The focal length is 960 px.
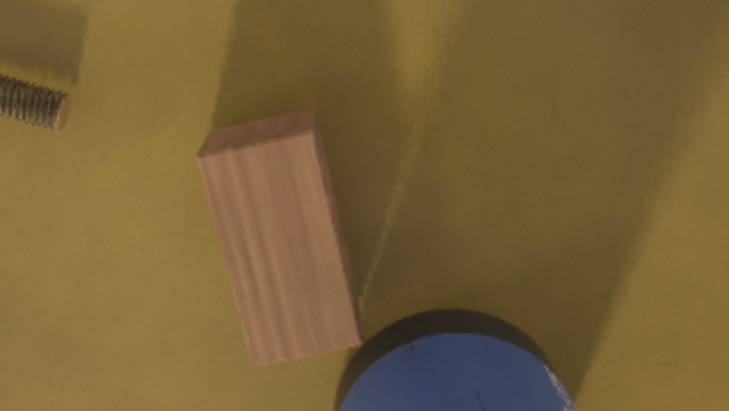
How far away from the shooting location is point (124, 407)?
0.838 ft

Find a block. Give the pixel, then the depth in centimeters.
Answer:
(282, 236), 21.6 centimeters

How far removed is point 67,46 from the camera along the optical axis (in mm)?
227

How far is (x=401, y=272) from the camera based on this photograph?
0.247m

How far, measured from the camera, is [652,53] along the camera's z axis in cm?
23.3
